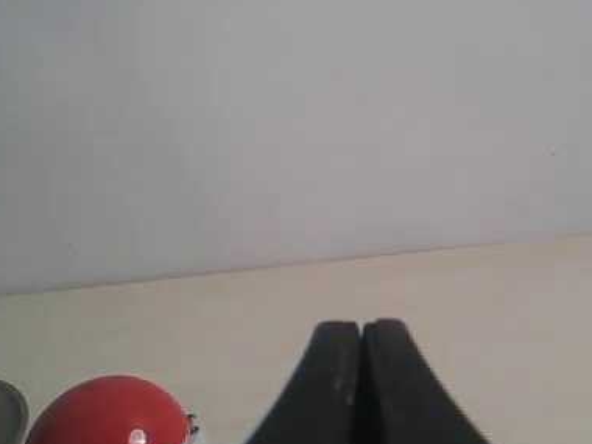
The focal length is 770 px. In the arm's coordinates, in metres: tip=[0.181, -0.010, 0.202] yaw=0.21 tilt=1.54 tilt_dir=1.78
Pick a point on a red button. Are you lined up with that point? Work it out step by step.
Red button: at (108, 438)
Going straight down, the gripper lands: below the picture
Gap right in the picture ≈ -0.156 m
Gap up in the picture ≈ 0.228 m
Picture right, in the arm's axes = (cos(yaw), sin(yaw)) = (cos(0.21), sin(0.21)) = (0.978, 0.208)
Picture up, in the arm's axes = (-sin(yaw), cos(yaw)) = (-0.208, 0.978)
Move = gap right · picture right + gap up · picture up = -0.156 · (0.978, 0.208) + 0.228 · (-0.208, 0.978) = (-0.200, 0.191) m
Goal = tip + move = (0.181, -0.010) + (-0.200, 0.191) = (-0.019, 0.181) m
Distance to move = √((-0.200)² + 0.191²) = 0.277 m
Lined up (within 0.02 m)? 0.277 ≥ 0.02, so no
